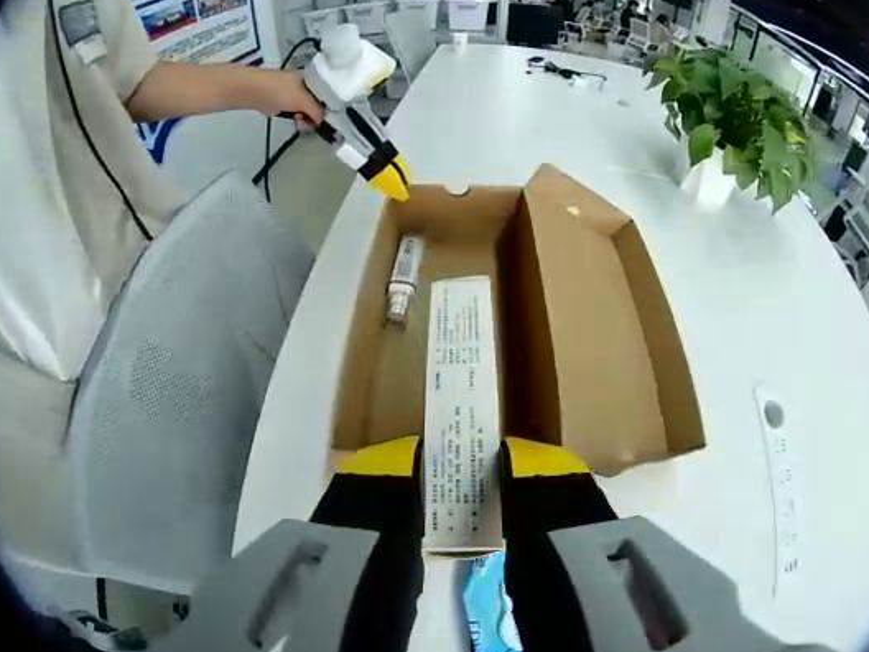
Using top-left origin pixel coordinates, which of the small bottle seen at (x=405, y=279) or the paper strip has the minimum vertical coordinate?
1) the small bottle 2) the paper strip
1
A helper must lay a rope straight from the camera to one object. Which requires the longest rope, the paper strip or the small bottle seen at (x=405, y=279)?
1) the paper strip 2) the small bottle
2
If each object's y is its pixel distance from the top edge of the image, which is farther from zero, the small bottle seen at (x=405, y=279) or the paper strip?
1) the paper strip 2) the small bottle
1
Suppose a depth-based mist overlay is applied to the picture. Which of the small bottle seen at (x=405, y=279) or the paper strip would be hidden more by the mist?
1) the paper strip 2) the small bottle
2
